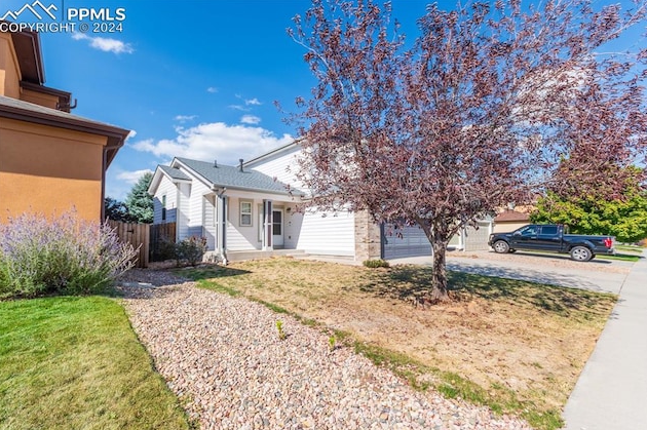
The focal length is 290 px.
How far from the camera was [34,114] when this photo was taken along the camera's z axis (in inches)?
246

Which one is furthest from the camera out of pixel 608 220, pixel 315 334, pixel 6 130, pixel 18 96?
pixel 608 220

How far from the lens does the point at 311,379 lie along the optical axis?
3.09 metres

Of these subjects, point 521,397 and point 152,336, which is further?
point 152,336

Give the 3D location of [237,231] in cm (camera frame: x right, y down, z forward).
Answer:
(-422, 80, 1404)

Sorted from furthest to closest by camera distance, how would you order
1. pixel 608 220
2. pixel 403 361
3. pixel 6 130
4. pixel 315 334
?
1. pixel 608 220
2. pixel 6 130
3. pixel 315 334
4. pixel 403 361

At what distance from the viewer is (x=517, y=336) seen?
4461 mm

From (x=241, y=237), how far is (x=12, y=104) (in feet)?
29.4

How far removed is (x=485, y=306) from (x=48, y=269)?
861 centimetres

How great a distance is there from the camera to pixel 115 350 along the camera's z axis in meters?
3.46

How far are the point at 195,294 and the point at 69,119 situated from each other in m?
4.98

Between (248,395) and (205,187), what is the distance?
12.5m

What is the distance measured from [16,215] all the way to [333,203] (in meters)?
6.72

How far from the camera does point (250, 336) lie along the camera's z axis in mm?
4227

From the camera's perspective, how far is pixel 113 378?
9.51ft

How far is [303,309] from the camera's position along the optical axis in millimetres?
5660

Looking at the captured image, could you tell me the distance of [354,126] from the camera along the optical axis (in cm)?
549

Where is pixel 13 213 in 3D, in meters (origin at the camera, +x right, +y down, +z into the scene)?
(-6.56, -0.02, 6.08)

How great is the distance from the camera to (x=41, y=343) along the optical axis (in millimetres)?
3503

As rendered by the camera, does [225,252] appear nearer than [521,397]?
No

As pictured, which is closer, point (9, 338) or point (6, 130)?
point (9, 338)

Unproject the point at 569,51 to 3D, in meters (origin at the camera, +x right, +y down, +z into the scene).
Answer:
(3.84, -2.55, 4.43)

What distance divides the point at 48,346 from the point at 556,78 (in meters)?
7.86
